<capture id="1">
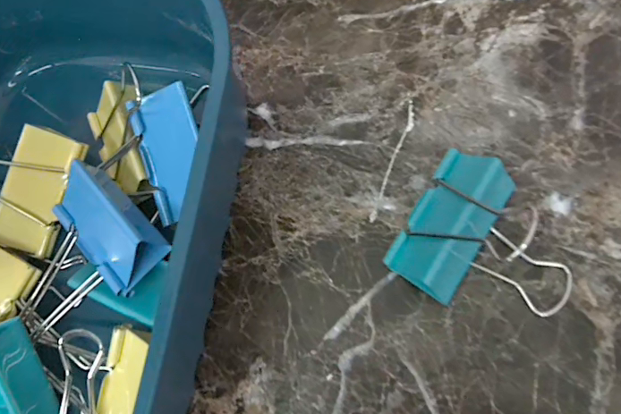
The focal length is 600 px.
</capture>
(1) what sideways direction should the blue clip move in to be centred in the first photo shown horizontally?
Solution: right
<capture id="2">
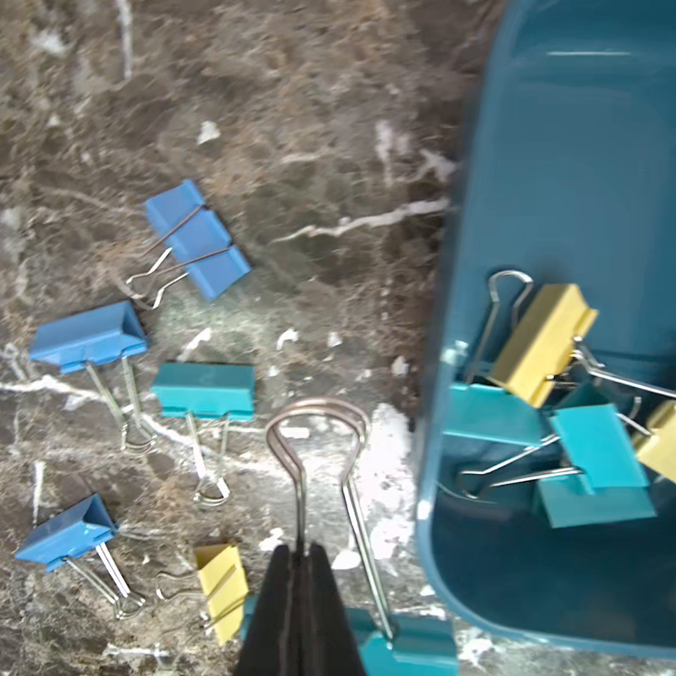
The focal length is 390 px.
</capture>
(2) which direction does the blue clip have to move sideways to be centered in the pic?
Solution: right
